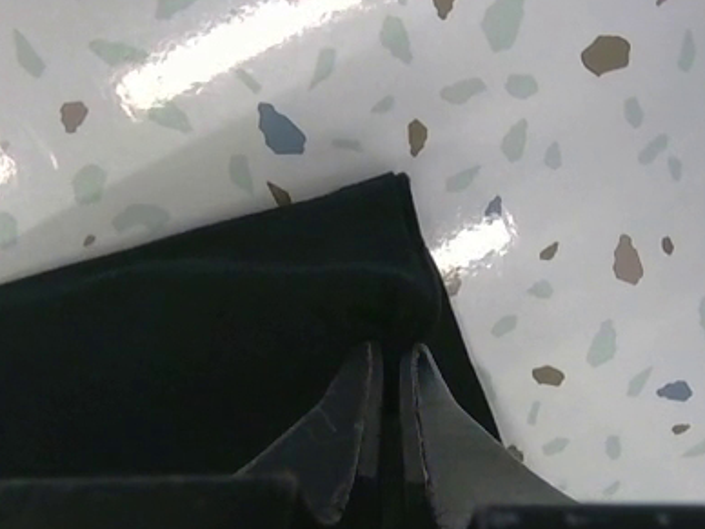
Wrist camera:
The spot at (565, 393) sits 0.289 meters from the camera.
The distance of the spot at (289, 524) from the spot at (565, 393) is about 0.272 meters.
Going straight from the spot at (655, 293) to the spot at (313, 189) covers 0.144 meters.
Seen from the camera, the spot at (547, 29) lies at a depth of 0.256 meters.
